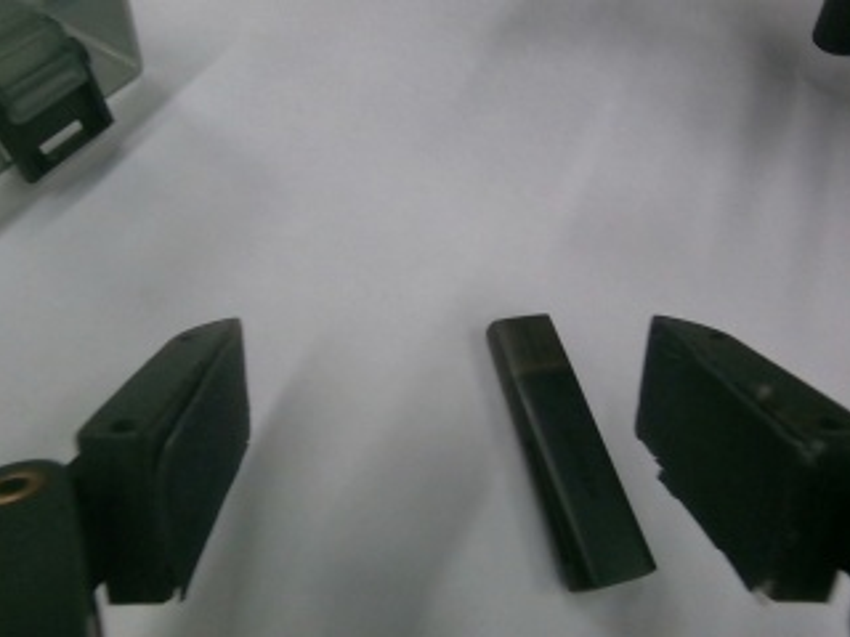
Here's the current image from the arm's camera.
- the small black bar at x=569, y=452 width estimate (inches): 0.7
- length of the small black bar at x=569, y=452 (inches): 2.4
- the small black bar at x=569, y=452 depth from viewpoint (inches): 4.9
